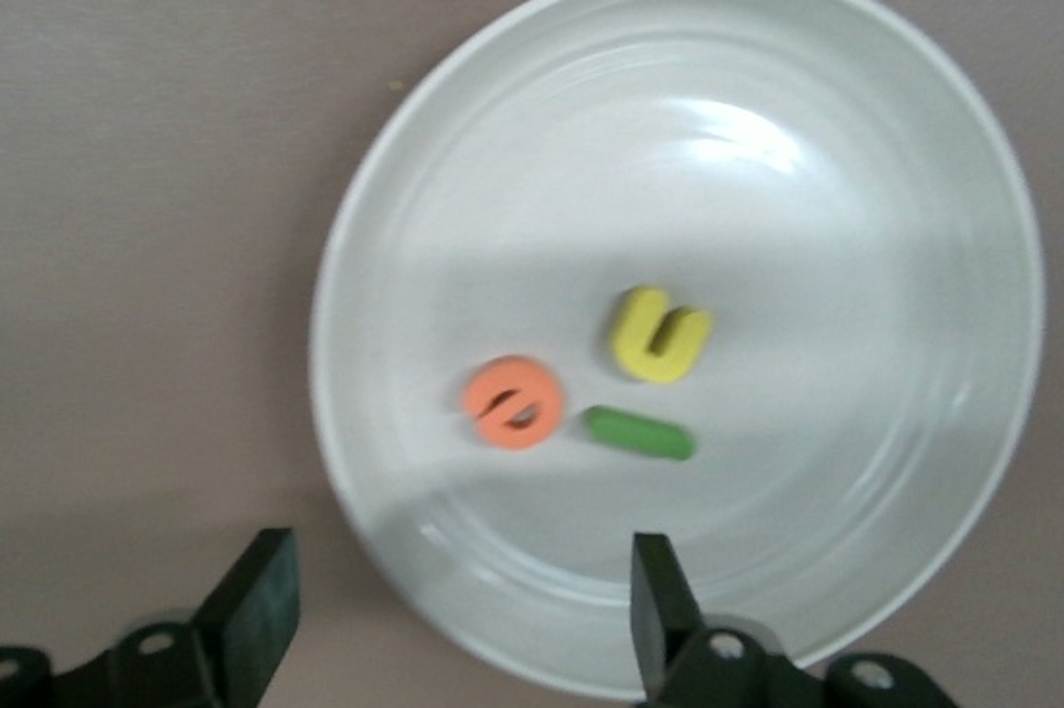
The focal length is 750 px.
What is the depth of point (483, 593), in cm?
21.0
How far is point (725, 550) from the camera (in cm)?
22.8
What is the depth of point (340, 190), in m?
0.200
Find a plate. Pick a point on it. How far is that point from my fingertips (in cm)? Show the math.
Where the fingertips would meet: at (469, 564), depth ≈ 16.4 cm
Plate: at (727, 134), depth ≈ 20.7 cm
Forward = object depth − fingertip depth = 20.7 − 16.4 = 4.3 cm
Right of the fingertips ≈ 6.9 cm
Down from the fingertips ≈ -10.4 cm
Distance = √(forward² + right² + down²) = √(4.3² + 6.9² + (-10.4)²) = 13.2 cm
